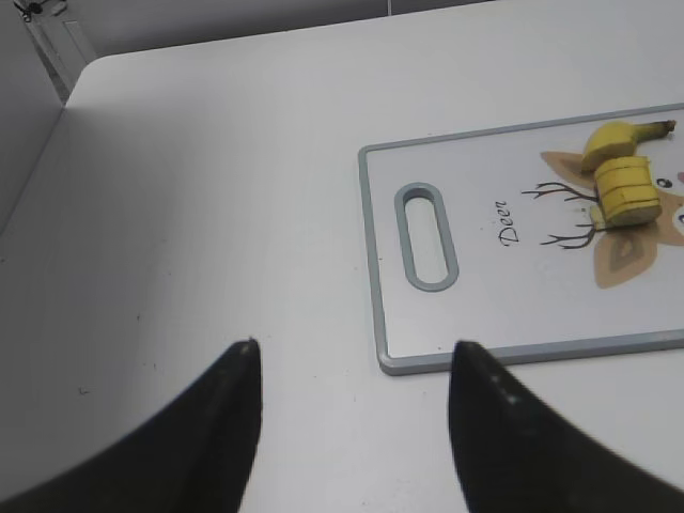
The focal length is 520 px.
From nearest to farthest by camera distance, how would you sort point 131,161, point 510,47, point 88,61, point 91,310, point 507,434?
point 507,434, point 91,310, point 131,161, point 510,47, point 88,61

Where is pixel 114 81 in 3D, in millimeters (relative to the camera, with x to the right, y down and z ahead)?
(-259, -179, 595)

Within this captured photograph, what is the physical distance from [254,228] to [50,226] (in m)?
0.183

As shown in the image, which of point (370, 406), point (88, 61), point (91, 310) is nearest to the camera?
point (370, 406)

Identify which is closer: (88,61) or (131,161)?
(131,161)

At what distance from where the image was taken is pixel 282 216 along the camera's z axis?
0.447 m

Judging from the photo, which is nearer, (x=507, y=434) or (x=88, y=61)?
(x=507, y=434)

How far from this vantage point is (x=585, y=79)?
0.522 m

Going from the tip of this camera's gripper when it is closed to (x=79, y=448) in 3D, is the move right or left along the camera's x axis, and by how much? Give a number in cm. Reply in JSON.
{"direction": "left", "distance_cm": 17.2}

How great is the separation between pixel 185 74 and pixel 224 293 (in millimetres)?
309

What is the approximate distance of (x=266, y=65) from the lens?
0.589 metres

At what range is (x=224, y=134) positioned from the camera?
1.709 feet

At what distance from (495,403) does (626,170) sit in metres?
0.362

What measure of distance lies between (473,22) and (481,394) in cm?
59.2

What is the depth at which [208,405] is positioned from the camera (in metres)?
0.088

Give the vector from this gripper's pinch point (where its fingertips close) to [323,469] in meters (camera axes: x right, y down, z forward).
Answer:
(-0.016, 0.105, 0.196)

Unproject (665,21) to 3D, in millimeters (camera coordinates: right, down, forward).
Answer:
(345, -237, 571)

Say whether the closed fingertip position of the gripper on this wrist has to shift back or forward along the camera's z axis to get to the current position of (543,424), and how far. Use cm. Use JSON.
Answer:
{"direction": "back", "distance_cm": 3.8}

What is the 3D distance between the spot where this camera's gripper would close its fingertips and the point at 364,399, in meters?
0.232

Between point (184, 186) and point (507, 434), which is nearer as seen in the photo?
point (507, 434)

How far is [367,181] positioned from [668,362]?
258 mm

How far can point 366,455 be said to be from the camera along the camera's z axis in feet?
1.045

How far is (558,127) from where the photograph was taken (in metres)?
0.475

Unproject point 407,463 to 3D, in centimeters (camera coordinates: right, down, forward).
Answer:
(3.7, 13.2, 31.4)

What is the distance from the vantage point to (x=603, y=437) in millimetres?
314

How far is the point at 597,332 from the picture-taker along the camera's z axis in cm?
35.0
